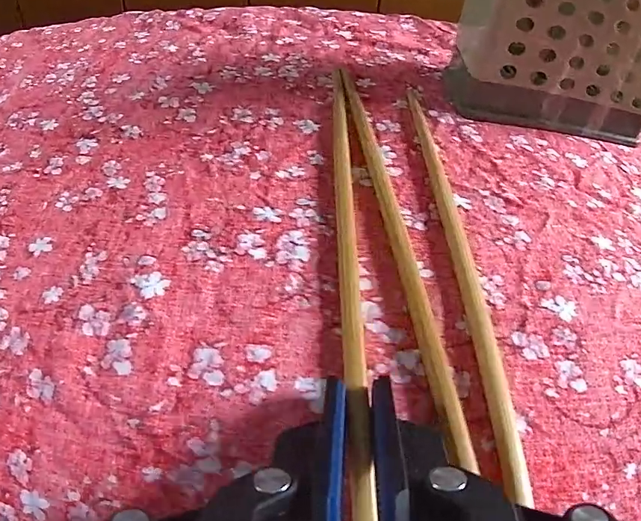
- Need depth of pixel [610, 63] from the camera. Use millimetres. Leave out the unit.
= 196
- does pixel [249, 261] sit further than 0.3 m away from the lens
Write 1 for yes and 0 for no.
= 0
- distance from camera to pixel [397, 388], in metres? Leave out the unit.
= 0.134
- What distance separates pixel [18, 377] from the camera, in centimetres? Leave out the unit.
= 12.7
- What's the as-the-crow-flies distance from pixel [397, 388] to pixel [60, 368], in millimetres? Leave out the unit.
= 109
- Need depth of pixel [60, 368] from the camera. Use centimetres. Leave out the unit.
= 13.0
